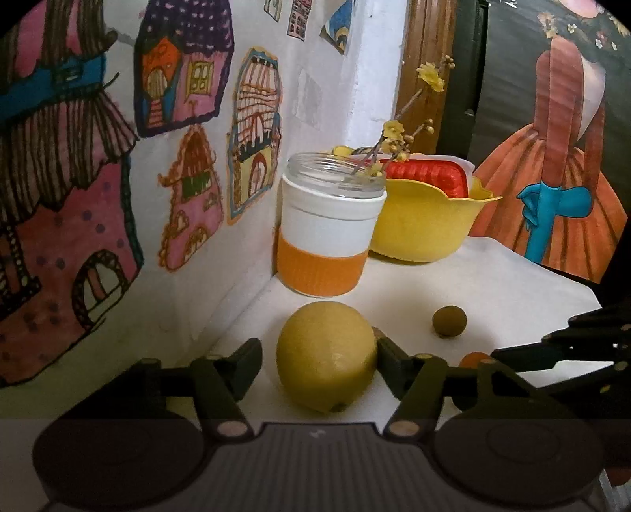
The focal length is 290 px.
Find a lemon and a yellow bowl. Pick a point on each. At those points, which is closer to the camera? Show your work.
Lemon: pixel (327, 345), depth ~ 13.5 cm
Yellow bowl: pixel (421, 226), depth ~ 27.1 cm
Depths: 13.5 < 27.1
Closer to the camera: lemon
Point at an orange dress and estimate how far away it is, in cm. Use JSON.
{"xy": [542, 151], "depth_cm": 51.2}
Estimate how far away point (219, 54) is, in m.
0.094
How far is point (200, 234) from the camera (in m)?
0.127
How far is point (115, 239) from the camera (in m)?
0.080
